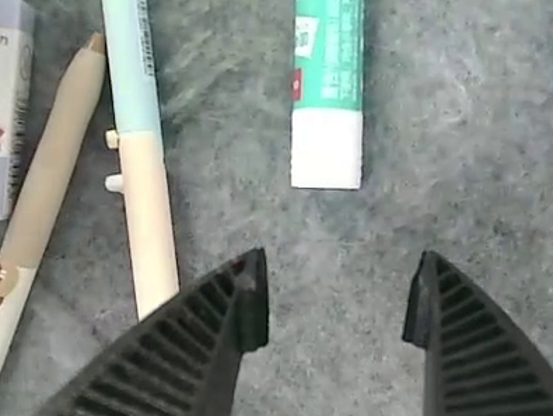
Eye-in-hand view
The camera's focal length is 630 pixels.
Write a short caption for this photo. Gripper above stationery on grey surface
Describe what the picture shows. Two black ridged gripper fingers reach in over a mottled grey surface holding a green-and-white glue stick, a pale blue and cream pen-like item, a tan pen-like item and part of a white item at the left edge.
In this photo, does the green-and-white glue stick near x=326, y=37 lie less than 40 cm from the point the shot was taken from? Yes.
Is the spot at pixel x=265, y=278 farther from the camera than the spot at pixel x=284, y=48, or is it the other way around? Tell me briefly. It's the spot at pixel x=284, y=48.
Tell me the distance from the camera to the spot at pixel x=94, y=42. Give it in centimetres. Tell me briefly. Looks like 18.5 cm.
